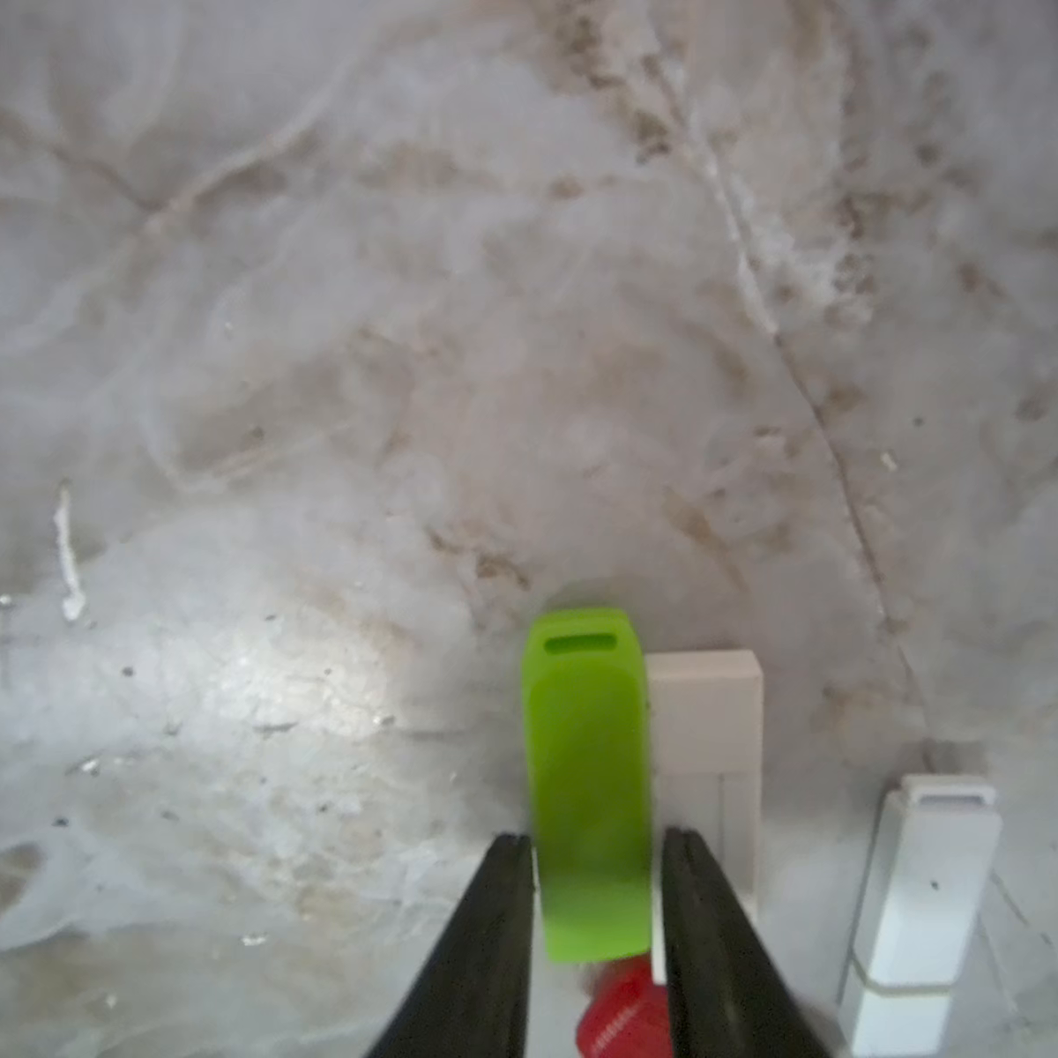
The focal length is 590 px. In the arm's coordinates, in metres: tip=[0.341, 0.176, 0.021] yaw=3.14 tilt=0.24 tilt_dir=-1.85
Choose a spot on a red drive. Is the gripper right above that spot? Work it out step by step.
Red drive: pixel (616, 1013)
Where the gripper would land: (603, 864)
Error right in the image ≈ 0.003 m
Error up in the image ≈ -0.031 m
Image right, in the arm's axes = (cos(yaw), sin(yaw)) = (cos(3.14), sin(3.14)) = (-1.000, 0.002)
Image up, in the arm's axes = (-sin(yaw), cos(yaw)) = (-0.002, -1.000)
Move = error right · image right + error up · image up = 0.003 · (-1.000, 0.002) + (-0.031) · (-0.002, -1.000) = (-0.003, 0.031) m
New position = tip + move = (0.341, 0.176) + (-0.003, 0.031) = (0.338, 0.207) m
Distance to move = √((-0.003)² + 0.031²) = 0.031 m
Lined up (within 0.02 m)? 0.031 ≥ 0.02, so no
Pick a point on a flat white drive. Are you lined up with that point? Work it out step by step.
Flat white drive: pixel (708, 706)
Where the gripper would land: (603, 864)
Error right in the image ≈ 0.016 m
Error up in the image ≈ 0.025 m
Image right, in the arm's axes = (cos(yaw), sin(yaw)) = (cos(3.14), sin(3.14)) = (-1.000, 0.002)
Image up, in the arm's axes = (-sin(yaw), cos(yaw)) = (-0.002, -1.000)
Move = error right · image right + error up · image up = 0.016 · (-1.000, 0.002) + 0.025 · (-0.002, -1.000) = (-0.016, -0.025) m
New position = tip + move = (0.341, 0.176) + (-0.016, -0.025) = (0.325, 0.151) m
Distance to move = √((-0.016)² + (-0.025)²) = 0.030 m
Lined up (within 0.02 m)? 0.030 ≥ 0.02, so no
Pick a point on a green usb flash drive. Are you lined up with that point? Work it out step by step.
Green usb flash drive: pixel (587, 778)
Where the gripper would land: (603, 864)
Error right in the image ≈ -0.003 m
Error up in the image ≈ 0.017 m
Image right, in the arm's axes = (cos(yaw), sin(yaw)) = (cos(3.14), sin(3.14)) = (-1.000, 0.002)
Image up, in the arm's axes = (-sin(yaw), cos(yaw)) = (-0.002, -1.000)
Move = error right · image right + error up · image up = -0.003 · (-1.000, 0.002) + 0.017 · (-0.002, -1.000) = (0.003, -0.017) m
New position = tip + move = (0.341, 0.176) + (0.003, -0.017) = (0.344, 0.159) m
Distance to move = √(0.003² + (-0.017)²) = 0.017 m
Lined up (within 0.02 m)? 0.017 < 0.02, so yes
